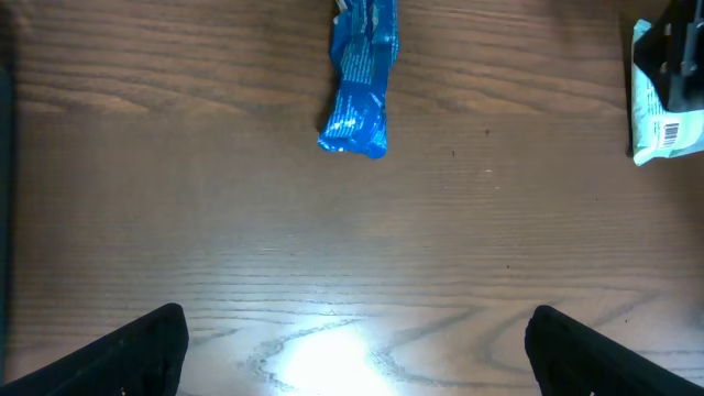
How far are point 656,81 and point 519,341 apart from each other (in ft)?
0.80

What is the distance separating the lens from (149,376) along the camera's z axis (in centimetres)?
8.3

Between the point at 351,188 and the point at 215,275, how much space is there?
0.14m

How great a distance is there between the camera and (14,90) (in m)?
0.27

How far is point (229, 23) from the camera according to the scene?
29.0cm

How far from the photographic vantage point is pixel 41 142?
0.902ft

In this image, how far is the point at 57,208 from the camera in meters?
0.28

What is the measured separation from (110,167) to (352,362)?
0.853 ft

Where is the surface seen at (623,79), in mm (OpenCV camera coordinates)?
(261, -116, 345)

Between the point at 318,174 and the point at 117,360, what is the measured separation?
24.2 centimetres

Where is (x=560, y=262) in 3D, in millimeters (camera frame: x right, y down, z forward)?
(198, 61, 343)

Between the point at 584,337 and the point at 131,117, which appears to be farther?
the point at 131,117

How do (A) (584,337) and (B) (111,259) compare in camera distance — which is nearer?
(A) (584,337)

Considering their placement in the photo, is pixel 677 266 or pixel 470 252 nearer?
pixel 470 252

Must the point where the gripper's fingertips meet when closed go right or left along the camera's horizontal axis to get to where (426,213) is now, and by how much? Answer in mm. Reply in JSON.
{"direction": "right", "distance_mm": 64}

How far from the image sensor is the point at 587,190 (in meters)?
0.34

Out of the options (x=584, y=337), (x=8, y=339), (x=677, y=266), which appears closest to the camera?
(x=584, y=337)

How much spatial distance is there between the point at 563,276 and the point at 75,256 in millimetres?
431

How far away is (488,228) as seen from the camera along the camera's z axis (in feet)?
1.08

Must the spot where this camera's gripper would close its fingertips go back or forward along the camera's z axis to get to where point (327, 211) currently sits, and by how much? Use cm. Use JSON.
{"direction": "forward", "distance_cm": 21.3}

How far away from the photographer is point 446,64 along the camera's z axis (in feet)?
1.04

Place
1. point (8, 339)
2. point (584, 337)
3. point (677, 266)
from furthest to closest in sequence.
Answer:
point (677, 266), point (8, 339), point (584, 337)

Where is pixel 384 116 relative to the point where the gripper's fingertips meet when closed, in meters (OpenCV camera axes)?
(0.024, -0.100, 0.193)

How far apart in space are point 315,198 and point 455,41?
188 mm

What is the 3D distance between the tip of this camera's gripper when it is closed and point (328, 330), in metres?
0.23

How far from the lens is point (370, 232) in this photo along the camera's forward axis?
1.033 feet

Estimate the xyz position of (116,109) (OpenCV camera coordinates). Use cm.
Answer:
(-19.0, -7.1, 28.1)
